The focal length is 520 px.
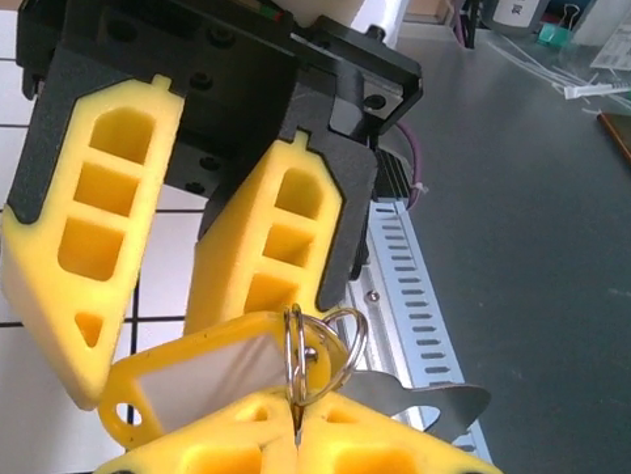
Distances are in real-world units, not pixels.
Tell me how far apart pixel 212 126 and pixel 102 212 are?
5.4 cm

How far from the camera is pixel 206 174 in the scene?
156 millimetres

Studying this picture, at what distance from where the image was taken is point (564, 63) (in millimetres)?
677

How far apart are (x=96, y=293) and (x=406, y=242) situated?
375 mm

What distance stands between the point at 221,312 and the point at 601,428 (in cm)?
37.1

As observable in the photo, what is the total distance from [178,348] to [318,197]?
45mm

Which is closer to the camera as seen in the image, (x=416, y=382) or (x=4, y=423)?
(x=4, y=423)

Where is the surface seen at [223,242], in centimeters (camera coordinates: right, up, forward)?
(-2.2, -0.1, 12.3)

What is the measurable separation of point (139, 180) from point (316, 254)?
0.040 m

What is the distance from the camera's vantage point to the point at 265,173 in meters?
0.112

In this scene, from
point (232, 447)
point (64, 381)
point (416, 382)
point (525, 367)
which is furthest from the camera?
point (525, 367)

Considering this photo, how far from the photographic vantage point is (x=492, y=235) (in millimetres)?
476

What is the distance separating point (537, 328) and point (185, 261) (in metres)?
0.282

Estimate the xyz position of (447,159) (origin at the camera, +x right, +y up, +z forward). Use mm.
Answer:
(132, 79, 530)

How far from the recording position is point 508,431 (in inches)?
14.28

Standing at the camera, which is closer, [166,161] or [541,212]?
[166,161]

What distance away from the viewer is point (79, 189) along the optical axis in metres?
0.101

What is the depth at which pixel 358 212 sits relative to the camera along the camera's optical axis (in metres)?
0.121

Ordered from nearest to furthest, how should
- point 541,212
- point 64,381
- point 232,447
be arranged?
point 232,447 → point 64,381 → point 541,212

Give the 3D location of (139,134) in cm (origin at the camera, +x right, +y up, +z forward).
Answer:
(-3.7, 2.2, 10.7)

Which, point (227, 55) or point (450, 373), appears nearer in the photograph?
point (227, 55)

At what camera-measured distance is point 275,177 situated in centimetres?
11.3

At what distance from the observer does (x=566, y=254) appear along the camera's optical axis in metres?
0.479
